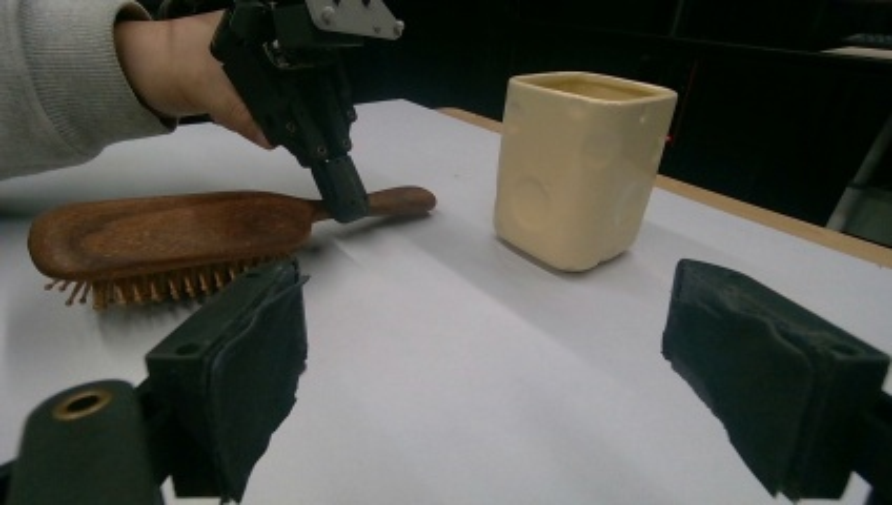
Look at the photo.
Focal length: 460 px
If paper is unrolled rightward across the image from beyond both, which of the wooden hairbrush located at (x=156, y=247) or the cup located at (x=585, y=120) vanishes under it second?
the cup

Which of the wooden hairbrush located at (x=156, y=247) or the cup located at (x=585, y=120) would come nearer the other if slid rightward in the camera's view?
the wooden hairbrush

